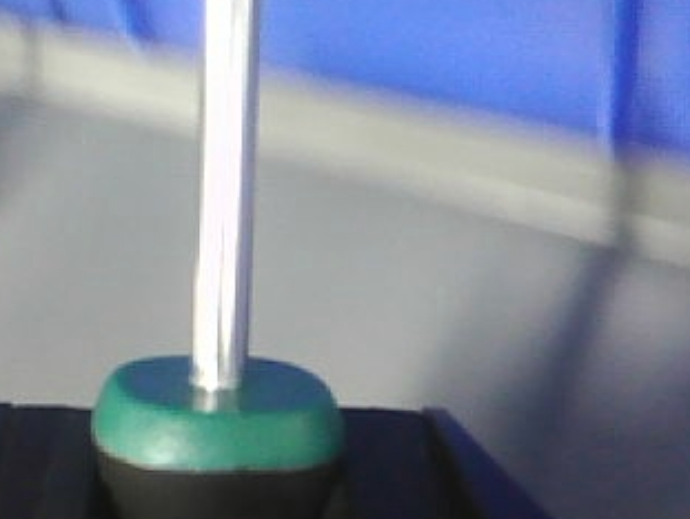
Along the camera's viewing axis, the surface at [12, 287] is 27.8 cm out.
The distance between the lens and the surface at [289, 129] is 29.3 cm.
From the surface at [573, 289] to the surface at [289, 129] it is 8.6 cm.
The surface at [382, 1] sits 26.3 cm from the camera.
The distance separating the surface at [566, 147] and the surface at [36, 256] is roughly 13.7 cm.
